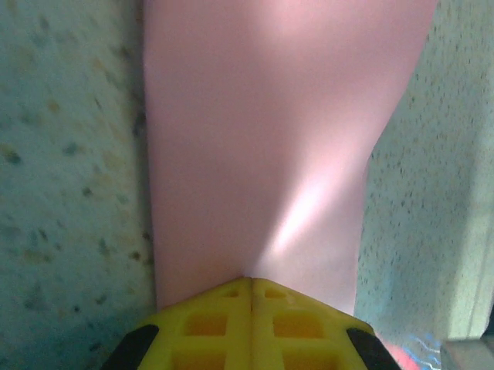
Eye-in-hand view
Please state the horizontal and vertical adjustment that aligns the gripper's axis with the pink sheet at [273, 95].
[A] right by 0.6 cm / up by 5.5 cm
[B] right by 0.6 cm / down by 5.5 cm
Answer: [A]
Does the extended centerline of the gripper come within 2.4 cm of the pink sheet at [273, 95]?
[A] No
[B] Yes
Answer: [A]
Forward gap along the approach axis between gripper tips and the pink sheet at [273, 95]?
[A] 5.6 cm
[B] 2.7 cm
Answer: [B]
